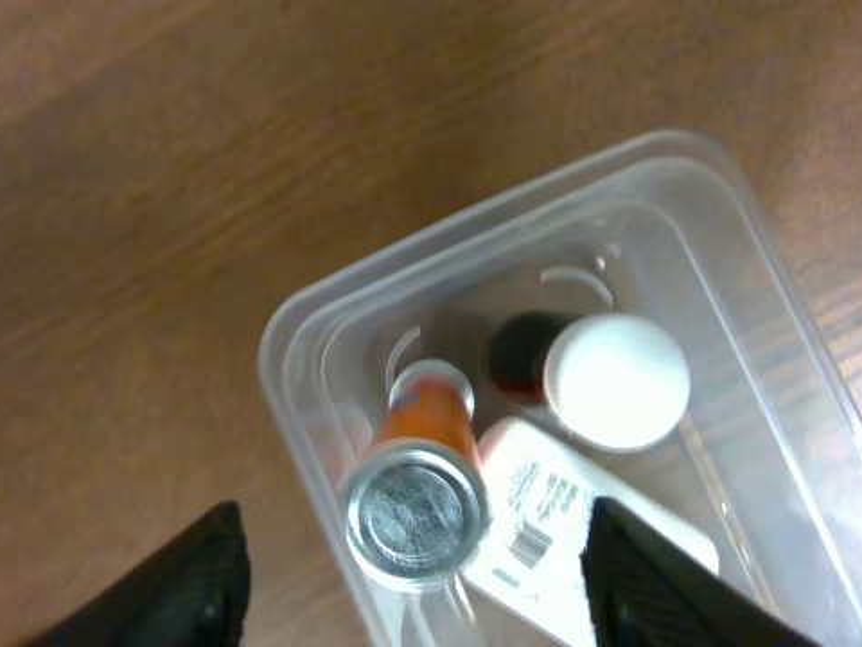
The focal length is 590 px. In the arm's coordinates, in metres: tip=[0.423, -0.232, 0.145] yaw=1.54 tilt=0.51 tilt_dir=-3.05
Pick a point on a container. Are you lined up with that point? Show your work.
Container: pixel (629, 234)
Going straight down, the gripper lands at: (420, 516)
Offset right in the picture ≈ 0.077 m
Offset up in the picture ≈ 0.079 m
Picture right, in the arm's axes = (cos(yaw), sin(yaw)) = (cos(1.54), sin(1.54)) = (0.031, 1.000)
Picture up, in the arm's axes = (-sin(yaw), cos(yaw)) = (-1.000, 0.031)
Move = offset right × picture right + offset up × picture up = 0.077 × (0.031, 1.000) + 0.079 × (-1.000, 0.031) = (-0.077, 0.079) m
Goal = tip + move = (0.423, -0.232) + (-0.077, 0.079) = (0.346, -0.153) m
Distance to move = √((-0.077)² + 0.079²) = 0.110 m
Lined up (within 0.02 m)? 0.110 ≥ 0.02, so no
